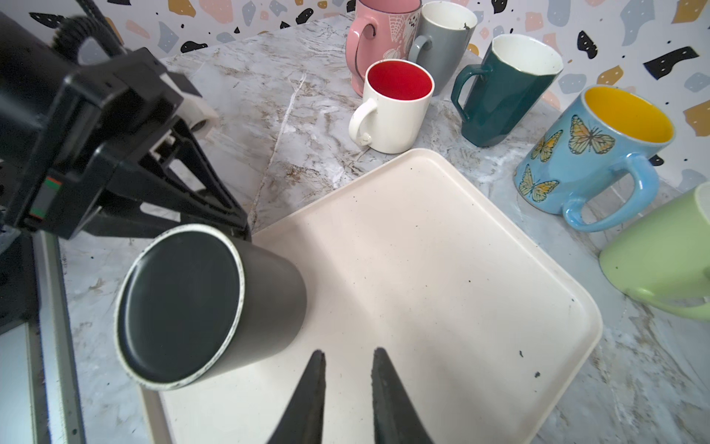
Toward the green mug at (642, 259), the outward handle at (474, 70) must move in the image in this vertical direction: down.
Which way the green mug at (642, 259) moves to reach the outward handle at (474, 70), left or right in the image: left.
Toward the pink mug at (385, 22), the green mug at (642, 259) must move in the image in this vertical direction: up.
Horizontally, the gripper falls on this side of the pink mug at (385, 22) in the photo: left
